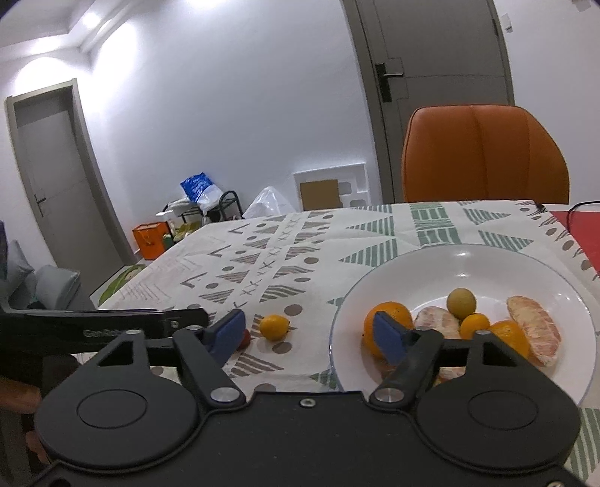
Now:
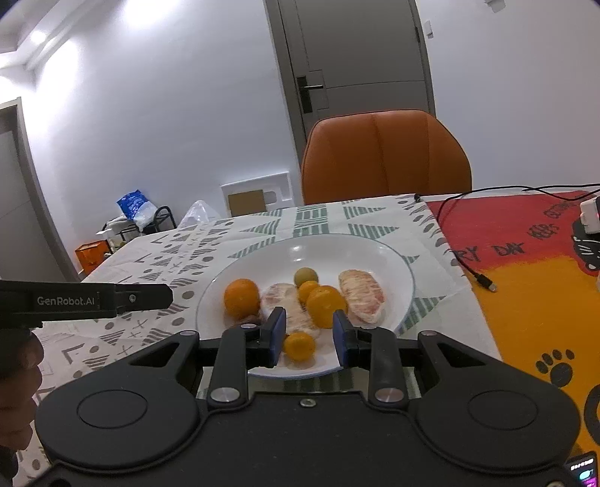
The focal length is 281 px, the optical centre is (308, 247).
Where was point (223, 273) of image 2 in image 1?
[355, 290]
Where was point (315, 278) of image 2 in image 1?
[475, 304]
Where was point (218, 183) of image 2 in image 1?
[289, 170]
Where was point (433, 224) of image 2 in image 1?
[572, 241]
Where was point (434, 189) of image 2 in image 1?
[533, 195]
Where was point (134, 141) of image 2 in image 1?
[199, 123]
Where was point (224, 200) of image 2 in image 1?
[296, 188]
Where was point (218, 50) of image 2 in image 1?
[290, 33]
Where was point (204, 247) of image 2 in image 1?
[303, 245]
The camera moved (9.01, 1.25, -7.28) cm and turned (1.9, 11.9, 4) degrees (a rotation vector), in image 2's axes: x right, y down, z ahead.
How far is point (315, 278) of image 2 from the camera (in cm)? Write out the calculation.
In image 1: (475, 304)
Lens distortion: too large to triangulate
Estimated depth ≈ 29.6 cm
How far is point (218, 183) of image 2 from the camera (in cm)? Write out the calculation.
In image 1: (289, 170)
Lens distortion: small
Corrected for the turn = (289, 170) rotated by (-1.9, -11.9, -4) degrees = (224, 181)
Parallax in x = 224 − 218 = 6 px, too small to triangulate
Estimated depth ≈ 178.3 cm
